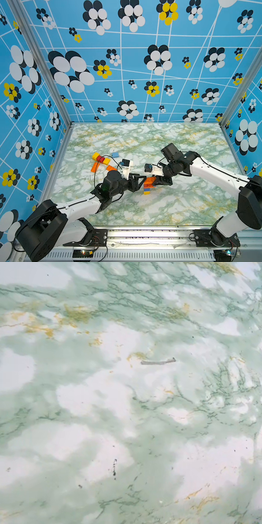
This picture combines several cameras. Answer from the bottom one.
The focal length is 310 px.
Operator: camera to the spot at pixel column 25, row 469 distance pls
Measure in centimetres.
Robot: 21 centimetres
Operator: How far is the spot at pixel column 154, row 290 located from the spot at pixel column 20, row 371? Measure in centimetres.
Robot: 19 centimetres
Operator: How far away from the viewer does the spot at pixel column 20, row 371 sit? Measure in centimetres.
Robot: 25 centimetres
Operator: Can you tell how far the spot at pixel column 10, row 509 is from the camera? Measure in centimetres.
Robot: 20 centimetres
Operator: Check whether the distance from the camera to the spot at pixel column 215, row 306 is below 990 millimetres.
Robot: Yes
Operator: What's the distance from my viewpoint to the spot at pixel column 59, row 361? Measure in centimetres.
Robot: 27 centimetres
